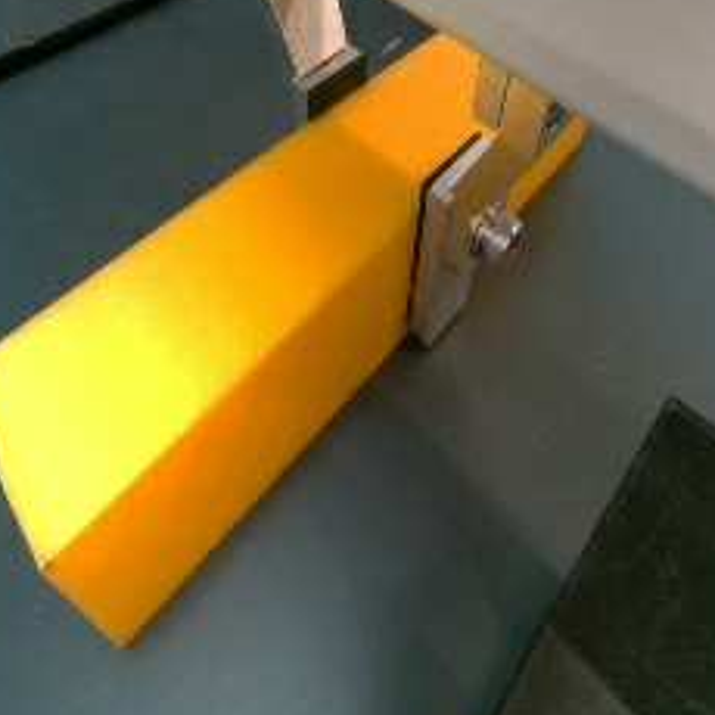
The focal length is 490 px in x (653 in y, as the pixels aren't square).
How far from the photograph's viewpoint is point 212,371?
0.292 feet

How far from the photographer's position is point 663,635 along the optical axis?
87mm

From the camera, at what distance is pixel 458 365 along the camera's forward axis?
0.454 feet

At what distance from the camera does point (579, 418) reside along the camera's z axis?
0.426 feet

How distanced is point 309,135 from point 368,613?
0.088m

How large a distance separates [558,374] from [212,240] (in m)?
0.096

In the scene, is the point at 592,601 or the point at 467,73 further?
the point at 467,73

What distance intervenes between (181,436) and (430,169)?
7.6cm

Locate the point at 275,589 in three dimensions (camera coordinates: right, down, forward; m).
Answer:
(-0.018, 0.038, 0.107)

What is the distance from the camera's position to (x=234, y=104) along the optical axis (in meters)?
0.209

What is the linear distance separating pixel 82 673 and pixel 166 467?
44 mm

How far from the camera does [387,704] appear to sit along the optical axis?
9.6cm

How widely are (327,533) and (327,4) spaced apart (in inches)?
3.95

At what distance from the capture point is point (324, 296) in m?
0.100

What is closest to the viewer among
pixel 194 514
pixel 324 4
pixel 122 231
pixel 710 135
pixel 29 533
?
pixel 710 135

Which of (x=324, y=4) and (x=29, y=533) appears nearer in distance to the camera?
(x=29, y=533)

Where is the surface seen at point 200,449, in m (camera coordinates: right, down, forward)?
(-0.029, 0.013, 0.089)

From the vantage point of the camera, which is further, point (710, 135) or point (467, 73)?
point (467, 73)

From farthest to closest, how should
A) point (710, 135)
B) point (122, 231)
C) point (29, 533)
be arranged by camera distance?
point (122, 231)
point (29, 533)
point (710, 135)

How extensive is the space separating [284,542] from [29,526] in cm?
5.3

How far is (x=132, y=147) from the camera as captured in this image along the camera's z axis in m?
0.192

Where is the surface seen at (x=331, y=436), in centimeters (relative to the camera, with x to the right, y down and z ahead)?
(-0.7, 1.5, 12.7)

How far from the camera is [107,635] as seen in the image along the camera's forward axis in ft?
0.335
